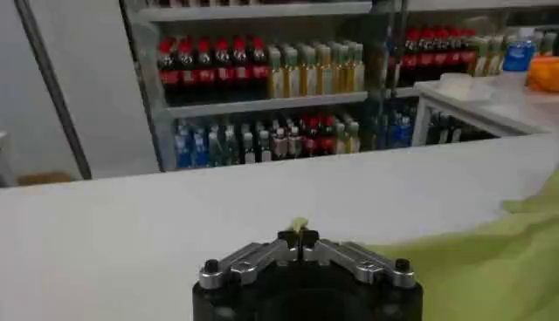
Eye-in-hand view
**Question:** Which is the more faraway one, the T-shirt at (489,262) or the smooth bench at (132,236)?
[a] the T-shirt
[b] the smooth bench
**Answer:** [b]

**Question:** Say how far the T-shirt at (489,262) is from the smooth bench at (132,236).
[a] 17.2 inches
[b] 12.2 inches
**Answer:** [a]

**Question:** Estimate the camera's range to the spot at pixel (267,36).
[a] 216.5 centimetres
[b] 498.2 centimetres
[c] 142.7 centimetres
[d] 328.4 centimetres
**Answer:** [c]

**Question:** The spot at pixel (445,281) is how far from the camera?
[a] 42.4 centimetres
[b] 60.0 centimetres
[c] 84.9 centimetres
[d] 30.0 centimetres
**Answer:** [d]

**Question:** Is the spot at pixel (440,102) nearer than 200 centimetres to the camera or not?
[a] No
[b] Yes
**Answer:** [b]

